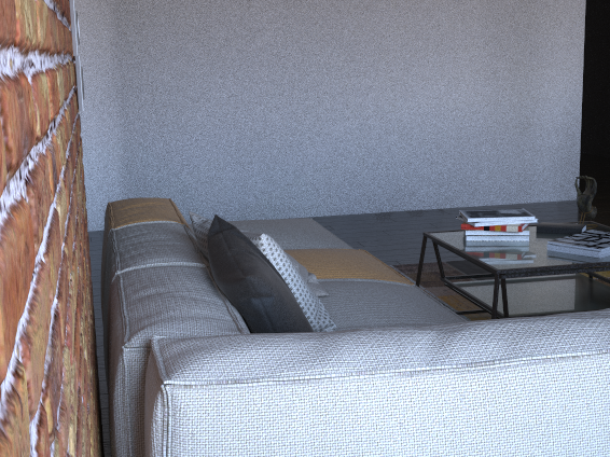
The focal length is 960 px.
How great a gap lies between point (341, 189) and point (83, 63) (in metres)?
2.04

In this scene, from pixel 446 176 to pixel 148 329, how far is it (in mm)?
5450

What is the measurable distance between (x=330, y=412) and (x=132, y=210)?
77.6 inches

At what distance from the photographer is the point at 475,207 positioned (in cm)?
722

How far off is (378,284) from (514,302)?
758mm

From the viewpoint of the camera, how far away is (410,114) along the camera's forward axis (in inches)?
277

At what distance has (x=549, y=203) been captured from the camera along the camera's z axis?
24.0 feet

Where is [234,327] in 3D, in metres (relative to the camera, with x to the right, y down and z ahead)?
(-0.15, 0.21, 2.00)

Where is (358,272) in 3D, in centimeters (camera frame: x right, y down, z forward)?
(19, 16, 350)

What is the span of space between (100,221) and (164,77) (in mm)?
1108

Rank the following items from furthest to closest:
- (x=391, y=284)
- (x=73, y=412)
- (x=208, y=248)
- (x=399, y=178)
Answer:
1. (x=399, y=178)
2. (x=391, y=284)
3. (x=208, y=248)
4. (x=73, y=412)

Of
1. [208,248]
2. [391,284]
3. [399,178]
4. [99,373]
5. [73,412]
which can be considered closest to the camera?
[73,412]

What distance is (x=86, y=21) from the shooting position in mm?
6428

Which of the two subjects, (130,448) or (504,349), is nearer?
(504,349)

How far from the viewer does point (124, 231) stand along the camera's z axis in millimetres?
3114

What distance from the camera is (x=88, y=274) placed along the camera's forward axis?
2310 millimetres

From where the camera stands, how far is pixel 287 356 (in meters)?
1.71

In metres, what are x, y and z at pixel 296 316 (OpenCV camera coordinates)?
(-0.02, 0.21, 2.29)

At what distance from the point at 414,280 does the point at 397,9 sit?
2627mm

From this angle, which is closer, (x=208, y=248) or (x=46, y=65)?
(x=46, y=65)

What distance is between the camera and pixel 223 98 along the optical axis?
22.1ft

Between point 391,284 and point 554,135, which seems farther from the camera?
point 554,135

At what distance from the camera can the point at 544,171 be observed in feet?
24.1
